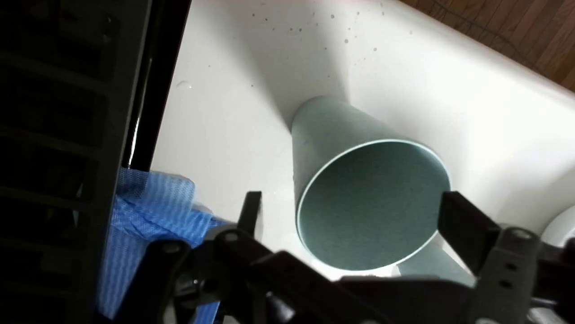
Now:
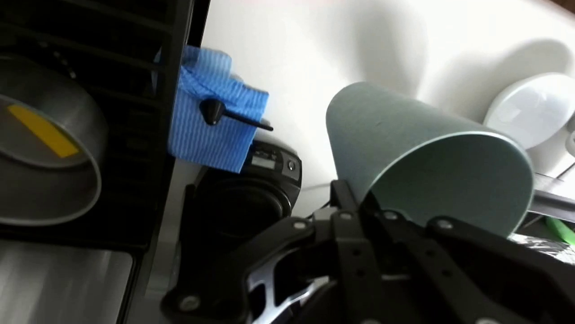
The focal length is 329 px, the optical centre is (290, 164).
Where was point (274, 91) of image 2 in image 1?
hidden
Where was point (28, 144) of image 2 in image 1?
out of view
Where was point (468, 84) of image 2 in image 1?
[514, 208]
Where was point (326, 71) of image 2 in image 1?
hidden
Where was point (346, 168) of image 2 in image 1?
moved
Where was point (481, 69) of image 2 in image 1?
[530, 190]
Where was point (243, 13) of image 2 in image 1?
[212, 127]
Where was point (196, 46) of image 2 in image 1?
[144, 170]
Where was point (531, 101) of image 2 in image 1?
out of view
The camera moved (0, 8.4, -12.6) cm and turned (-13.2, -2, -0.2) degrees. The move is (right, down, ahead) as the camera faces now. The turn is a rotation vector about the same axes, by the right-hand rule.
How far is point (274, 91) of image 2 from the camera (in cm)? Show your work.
Same point in image 1: hidden, so can't triangulate
Estimated depth ~ 45.6 cm
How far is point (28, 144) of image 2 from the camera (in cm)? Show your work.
Same point in image 1: out of view, so can't triangulate
Estimated depth ~ 42.4 cm
